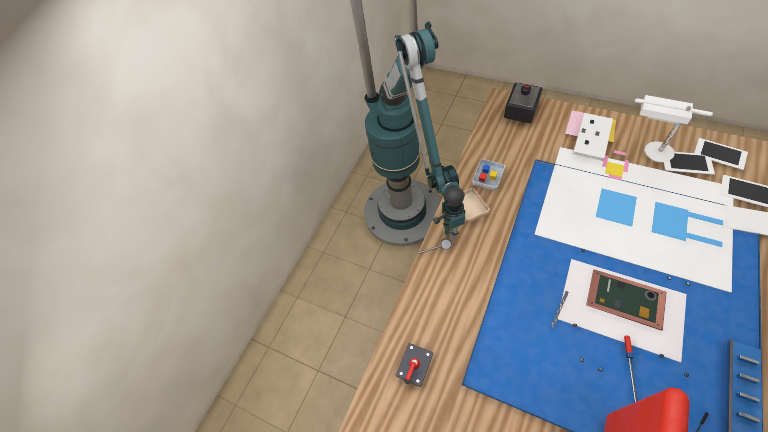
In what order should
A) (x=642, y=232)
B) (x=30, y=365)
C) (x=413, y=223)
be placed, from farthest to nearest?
(x=413, y=223) → (x=642, y=232) → (x=30, y=365)

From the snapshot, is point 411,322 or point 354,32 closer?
point 411,322

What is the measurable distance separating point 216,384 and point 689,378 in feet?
7.649

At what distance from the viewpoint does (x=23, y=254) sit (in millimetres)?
1259

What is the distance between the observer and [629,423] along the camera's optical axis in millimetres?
1251

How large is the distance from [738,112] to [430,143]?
9.290ft

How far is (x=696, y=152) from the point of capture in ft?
6.893

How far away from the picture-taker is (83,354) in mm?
1550

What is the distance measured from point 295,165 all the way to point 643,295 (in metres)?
1.915

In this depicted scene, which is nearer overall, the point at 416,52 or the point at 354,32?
the point at 416,52

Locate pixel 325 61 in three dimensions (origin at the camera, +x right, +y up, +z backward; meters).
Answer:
(-0.352, 0.929, -2.486)

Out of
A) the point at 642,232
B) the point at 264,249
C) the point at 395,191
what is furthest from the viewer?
the point at 395,191

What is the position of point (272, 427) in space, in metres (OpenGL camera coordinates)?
(-0.629, -1.193, -2.330)

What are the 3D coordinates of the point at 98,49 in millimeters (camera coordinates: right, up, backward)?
(-888, 518, -1285)

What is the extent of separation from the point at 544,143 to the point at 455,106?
144.1cm

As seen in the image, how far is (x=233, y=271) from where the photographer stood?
225.4cm

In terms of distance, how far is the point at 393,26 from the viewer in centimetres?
323.0

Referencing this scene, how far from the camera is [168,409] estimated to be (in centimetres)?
209.1

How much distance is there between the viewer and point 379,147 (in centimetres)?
225.8

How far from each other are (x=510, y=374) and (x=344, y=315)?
1.262m

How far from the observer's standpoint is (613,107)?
132.46 inches

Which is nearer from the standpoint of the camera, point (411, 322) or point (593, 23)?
point (411, 322)

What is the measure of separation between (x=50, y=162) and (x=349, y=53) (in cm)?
189.7
